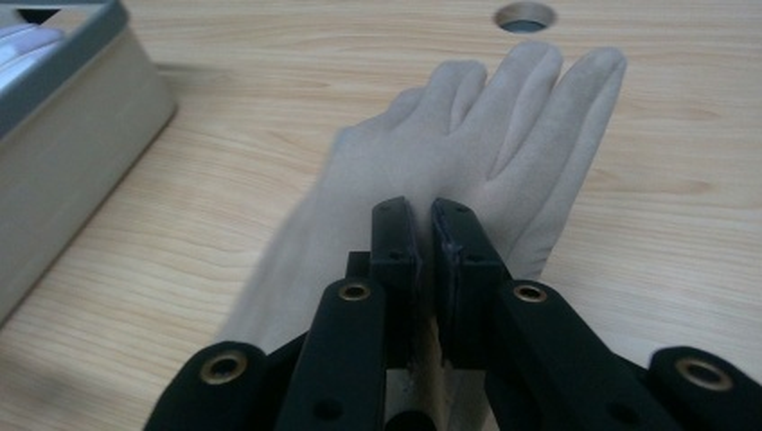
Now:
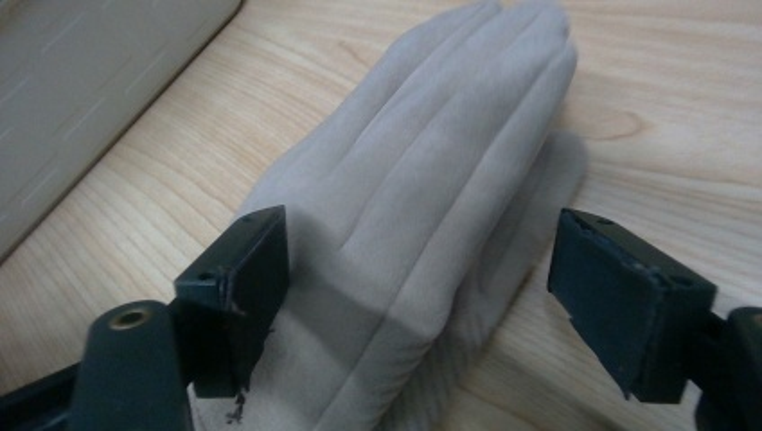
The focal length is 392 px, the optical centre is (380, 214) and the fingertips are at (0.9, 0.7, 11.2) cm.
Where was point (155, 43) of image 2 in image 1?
[116, 146]
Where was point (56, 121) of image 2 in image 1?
[42, 213]
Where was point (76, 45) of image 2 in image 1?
[62, 153]
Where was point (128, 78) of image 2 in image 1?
[96, 173]
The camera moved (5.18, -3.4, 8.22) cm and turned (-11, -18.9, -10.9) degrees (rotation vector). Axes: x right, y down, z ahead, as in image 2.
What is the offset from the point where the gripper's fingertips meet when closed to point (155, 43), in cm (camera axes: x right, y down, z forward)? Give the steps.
Same point in image 1: (116, 146)
Lens distortion: small
Without the rotation = (116, 146) rotated by (11, 18.9, 10.9) degrees = (287, 46)
Disparity in x = 287 - 155 = 132 px
Pixels from centre = 287 - 380 = -93 px
Depth = (focal length * move right - pixels from centre * move ahead) / disparity = (392 * 5.18 - (-93) * 8.22) / 132 = (2030.56 - (-764.46)) / 132 = 2795.02 / 132 = 21.2 cm
Right of the camera = (x - centre x) * depth / focal length = (155 - 380) * 21.2 / 392 = -12.2 cm
Down from the camera = (y - centre y) * depth / focal length = (43 - 214) * 21.2 / 392 = -9.2 cm
Offset = (right, down, depth) - fingertips = (-12.2, -9.2, 21.2) - (0.9, 0.7, 11.2) = (-13.1, -9.9, 10.0) cm
Between the fingers? no
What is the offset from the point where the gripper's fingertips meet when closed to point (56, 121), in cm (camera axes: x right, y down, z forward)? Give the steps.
Same point in image 1: (42, 213)
Lens distortion: small
Without the rotation = (42, 213) rotated by (11, 18.9, 10.9) degrees = (227, 101)
Disparity in x = 227 - 56 = 171 px
Pixels from centre = 227 - 380 = -153 px
Depth = (focal length * move right - pixels from centre * move ahead) / disparity = (392 * 5.18 - (-153) * 8.22) / 171 = (2030.56 - (-1257.66)) / 171 = 3288.22 / 171 = 19.2 cm
Right of the camera ≈ -16.0 cm
Down from the camera ≈ -4.7 cm
Offset = (right, down, depth) - fingertips = (-16.0, -4.7, 19.2) - (0.9, 0.7, 11.2) = (-16.9, -5.4, 8.0) cm
Between the fingers? no
